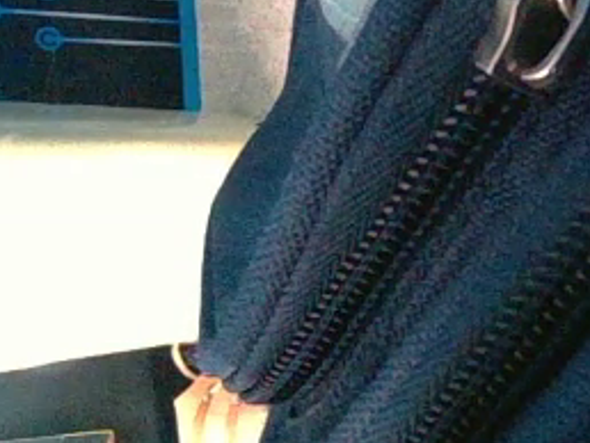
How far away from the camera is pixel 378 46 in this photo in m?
0.085

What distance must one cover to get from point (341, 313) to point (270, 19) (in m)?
0.468

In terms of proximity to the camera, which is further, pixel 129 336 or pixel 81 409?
pixel 81 409

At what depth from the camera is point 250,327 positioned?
102 millimetres

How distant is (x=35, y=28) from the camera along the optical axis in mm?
697

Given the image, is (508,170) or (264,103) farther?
(264,103)

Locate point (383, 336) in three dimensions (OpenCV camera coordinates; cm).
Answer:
(0.9, 1.2, 9.1)

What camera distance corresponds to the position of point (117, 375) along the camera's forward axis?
0.719m

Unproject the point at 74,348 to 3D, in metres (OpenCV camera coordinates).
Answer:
(-0.111, 0.065, 0.489)

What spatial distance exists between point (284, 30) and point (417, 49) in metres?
0.450

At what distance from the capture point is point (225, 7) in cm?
61.7

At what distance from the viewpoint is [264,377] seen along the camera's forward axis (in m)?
0.103

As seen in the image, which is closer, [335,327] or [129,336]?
[335,327]

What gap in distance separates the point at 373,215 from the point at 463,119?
0.044 ft

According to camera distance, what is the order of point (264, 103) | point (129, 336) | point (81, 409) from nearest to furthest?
point (129, 336)
point (264, 103)
point (81, 409)

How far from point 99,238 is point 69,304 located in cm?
3.7

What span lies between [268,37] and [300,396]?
1.513 feet

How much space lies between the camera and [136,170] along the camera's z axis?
47.8 cm

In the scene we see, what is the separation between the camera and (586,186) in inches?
2.69

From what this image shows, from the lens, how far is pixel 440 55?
0.081 meters

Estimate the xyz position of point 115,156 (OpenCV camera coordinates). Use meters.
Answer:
(-0.088, -0.033, 0.474)

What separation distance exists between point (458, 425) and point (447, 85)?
3.1 centimetres

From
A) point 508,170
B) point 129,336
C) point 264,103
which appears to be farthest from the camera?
point 264,103
